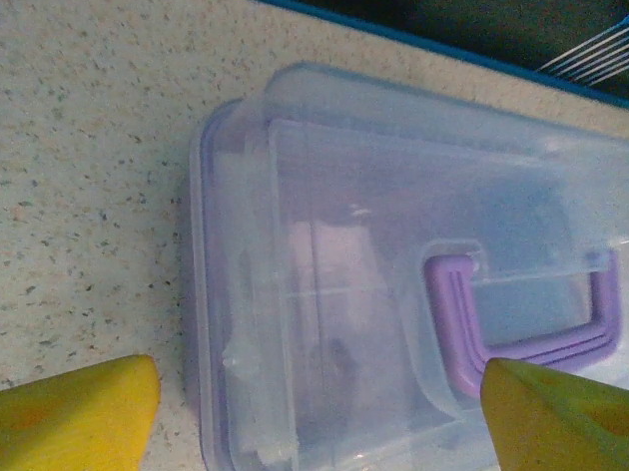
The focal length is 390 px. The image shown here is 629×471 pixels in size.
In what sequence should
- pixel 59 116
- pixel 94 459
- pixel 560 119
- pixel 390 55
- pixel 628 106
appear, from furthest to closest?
1. pixel 628 106
2. pixel 560 119
3. pixel 390 55
4. pixel 59 116
5. pixel 94 459

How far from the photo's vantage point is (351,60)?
0.295 meters

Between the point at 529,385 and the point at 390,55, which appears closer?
the point at 529,385

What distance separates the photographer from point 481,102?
0.368 metres

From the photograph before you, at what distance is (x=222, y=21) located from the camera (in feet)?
0.804

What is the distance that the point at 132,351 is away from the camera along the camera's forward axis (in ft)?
0.634

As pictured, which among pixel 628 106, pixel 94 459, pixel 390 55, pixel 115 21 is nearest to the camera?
pixel 94 459

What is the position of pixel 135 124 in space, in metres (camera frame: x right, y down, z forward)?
(-0.098, -0.061, 0.210)

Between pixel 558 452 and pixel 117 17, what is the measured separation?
0.264 m

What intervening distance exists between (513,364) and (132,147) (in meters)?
0.203

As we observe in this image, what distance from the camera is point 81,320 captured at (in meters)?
0.185

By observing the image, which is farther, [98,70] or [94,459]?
[98,70]

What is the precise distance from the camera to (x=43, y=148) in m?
0.188

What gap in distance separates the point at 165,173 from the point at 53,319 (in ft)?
0.298

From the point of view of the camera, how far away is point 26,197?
0.181 metres

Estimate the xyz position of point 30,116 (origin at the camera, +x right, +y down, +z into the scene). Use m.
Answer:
(-0.138, -0.058, 0.187)

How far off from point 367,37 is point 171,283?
0.239 meters

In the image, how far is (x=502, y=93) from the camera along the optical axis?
0.386 metres

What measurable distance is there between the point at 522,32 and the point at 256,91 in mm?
280

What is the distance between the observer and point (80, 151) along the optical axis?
19.5 centimetres

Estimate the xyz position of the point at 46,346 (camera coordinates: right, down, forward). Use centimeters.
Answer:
(-12.3, 5.1, 17.7)

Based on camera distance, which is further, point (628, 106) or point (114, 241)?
point (628, 106)

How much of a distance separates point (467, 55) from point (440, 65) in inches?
1.97
